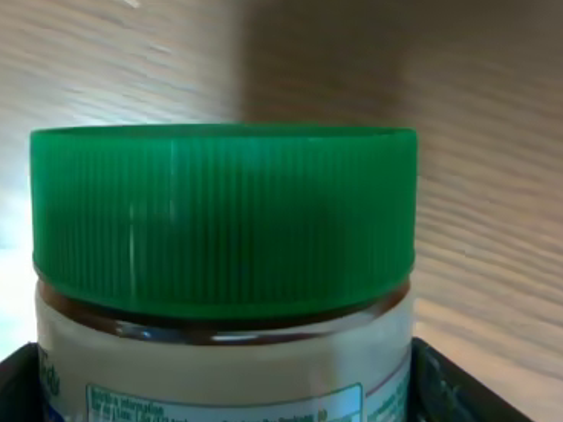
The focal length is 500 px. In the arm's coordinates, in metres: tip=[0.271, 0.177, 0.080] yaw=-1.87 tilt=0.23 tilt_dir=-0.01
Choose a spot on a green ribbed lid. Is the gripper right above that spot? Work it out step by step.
Green ribbed lid: at (208, 222)
Spot straight below the gripper: (234, 246)
Offset right in the picture ~ 0.002 m
Offset up in the picture ~ 0.039 m
Picture right, in the arm's axes = (cos(yaw), sin(yaw)) = (cos(-1.87), sin(-1.87)) = (-0.295, -0.956)
Picture up, in the arm's axes = (-sin(yaw), cos(yaw)) = (0.956, -0.295)
Move = offset right * picture right + offset up * picture up = 0.002 * (-0.295, -0.956) + 0.039 * (0.956, -0.295) = (0.037, -0.013) m
Target = tip + move = (0.271, 0.177) + (0.037, -0.013) = (0.308, 0.164) m
Distance to move = sqrt(0.037**2 + (-0.013)**2) = 0.039 m
Lined up (within 0.02 m)? 0.039 >= 0.02, so no
